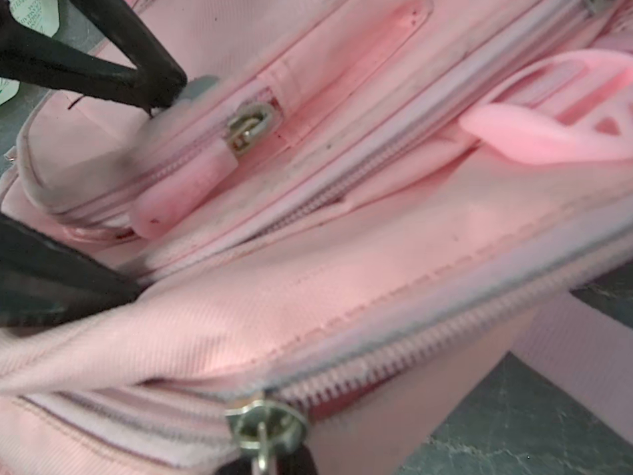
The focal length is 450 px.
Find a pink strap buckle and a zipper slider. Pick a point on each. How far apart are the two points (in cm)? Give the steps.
Pink strap buckle: at (594, 105), depth ≈ 8.8 cm
Zipper slider: at (270, 428), depth ≈ 7.6 cm
Offset across the image ≈ 8.4 cm
Depth offset = 8.8 − 7.6 = 1.2 cm
Straight-line distance = √(offset across the image² + depth offset²) = √(8.4² + 1.2²) = 8.5 cm
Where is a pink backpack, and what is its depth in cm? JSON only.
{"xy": [505, 33], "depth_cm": 10.4}
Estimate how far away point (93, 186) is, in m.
0.122
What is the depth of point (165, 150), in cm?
11.5
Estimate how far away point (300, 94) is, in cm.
12.0
